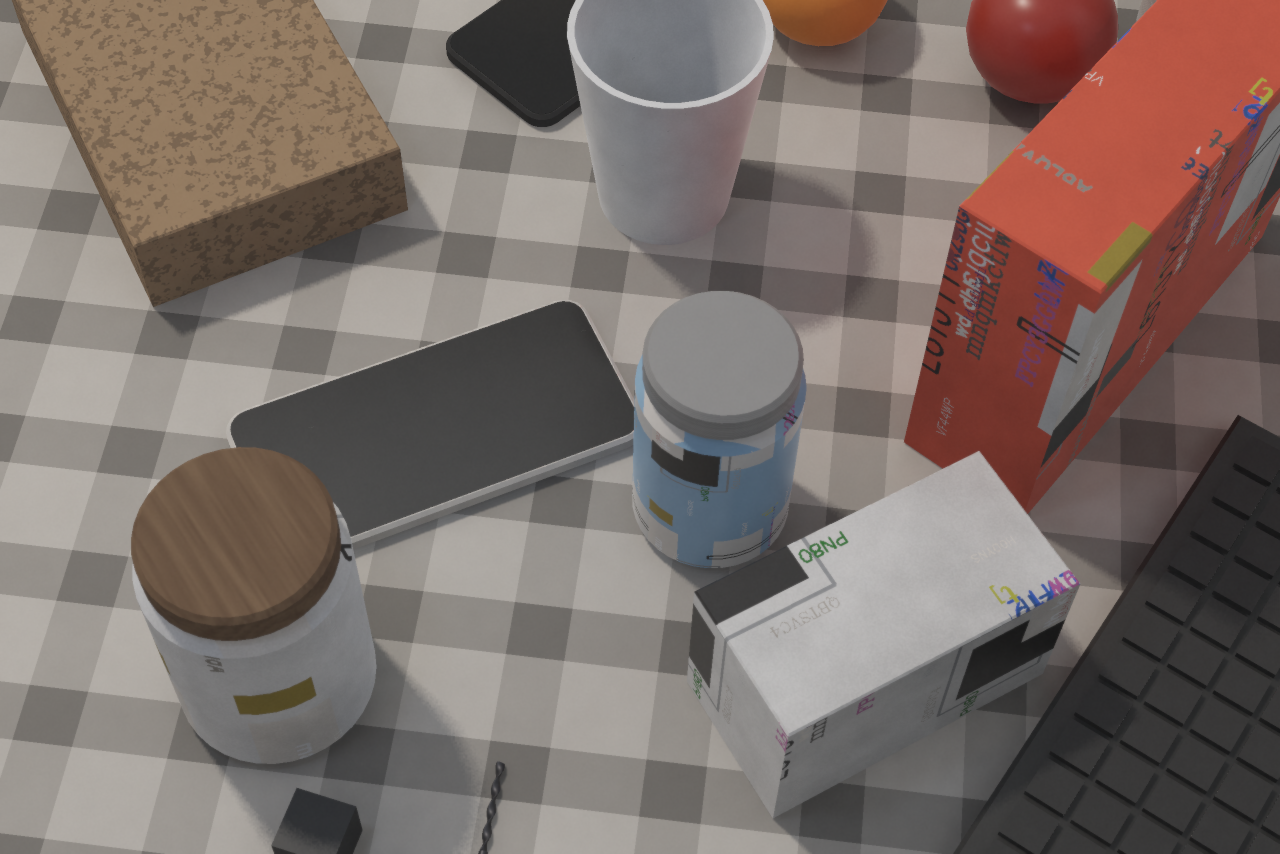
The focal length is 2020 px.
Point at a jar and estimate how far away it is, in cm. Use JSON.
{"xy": [254, 604], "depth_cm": 65.6}
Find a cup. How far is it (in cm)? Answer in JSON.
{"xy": [659, 145], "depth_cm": 81.2}
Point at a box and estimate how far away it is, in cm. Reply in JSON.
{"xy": [876, 631], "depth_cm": 69.8}
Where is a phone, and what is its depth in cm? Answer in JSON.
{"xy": [452, 420], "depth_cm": 82.1}
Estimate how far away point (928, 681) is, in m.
0.708
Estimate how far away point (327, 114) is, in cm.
86.2
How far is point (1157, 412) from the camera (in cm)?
83.8
